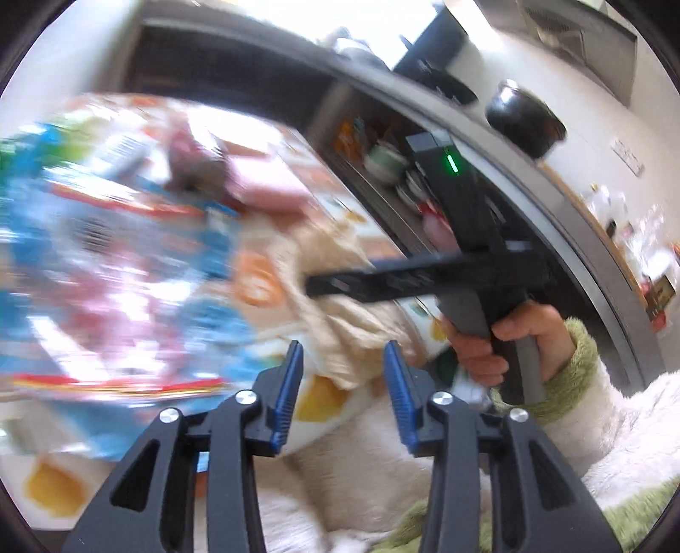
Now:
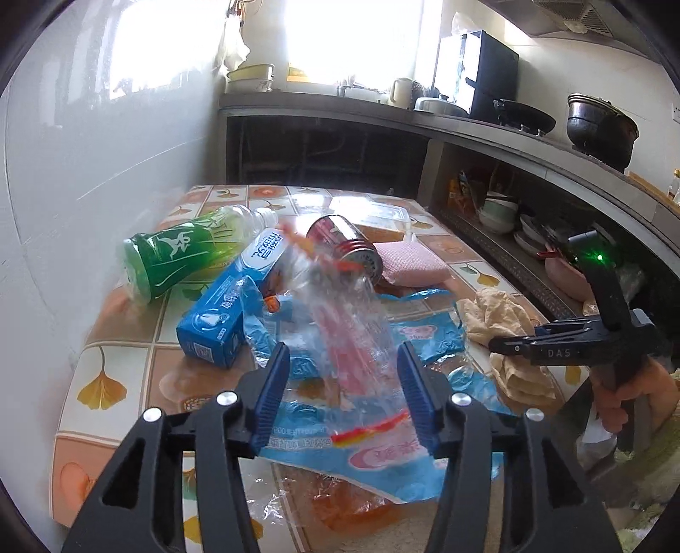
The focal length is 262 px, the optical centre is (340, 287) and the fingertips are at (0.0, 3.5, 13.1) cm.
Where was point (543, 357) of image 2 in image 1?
[381, 291]
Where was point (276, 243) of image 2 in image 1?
[129, 148]
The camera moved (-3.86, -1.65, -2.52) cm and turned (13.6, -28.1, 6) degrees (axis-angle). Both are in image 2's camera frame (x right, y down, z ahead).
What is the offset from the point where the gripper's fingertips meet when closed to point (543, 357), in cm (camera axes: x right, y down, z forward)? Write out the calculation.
In image 1: (381, 291)
Lens distortion: too large to triangulate
Depth by eye ≈ 15.1 cm
Right of the camera ≈ 15.7 cm
Down from the camera ≈ 5.5 cm
Offset = (right, down, depth) - fingertips = (15.7, 5.5, 15.1) - (0.0, 3.5, 13.1) = (15.7, 2.0, 2.0) cm
Would closing now pinch that exact spot? no
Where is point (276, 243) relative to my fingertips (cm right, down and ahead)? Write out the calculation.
In image 1: (129, 148)
Lens distortion: too large to triangulate
Depth by eye ≈ 30.2 cm
Right of the camera ≈ -7.5 cm
Down from the camera ≈ -5.2 cm
Offset = (right, down, depth) - fingertips = (-7.5, -5.2, 30.2) - (0.0, 3.5, 13.1) = (-7.5, -8.7, 17.1) cm
Would closing now pinch that exact spot? no
